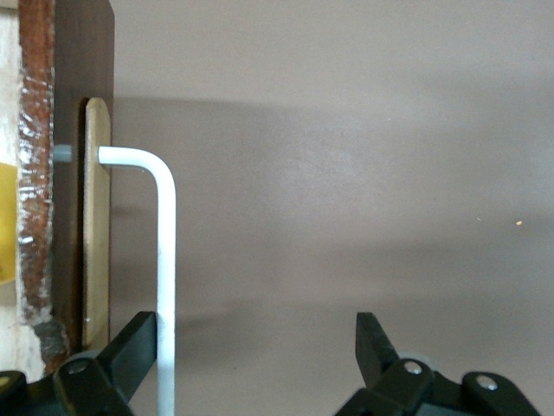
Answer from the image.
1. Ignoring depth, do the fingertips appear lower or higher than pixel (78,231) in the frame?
lower
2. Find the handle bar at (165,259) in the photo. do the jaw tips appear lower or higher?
lower
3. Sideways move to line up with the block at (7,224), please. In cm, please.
left 10.0
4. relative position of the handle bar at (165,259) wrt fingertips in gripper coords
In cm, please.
left 3.6, then up 4.5, then back 2.4
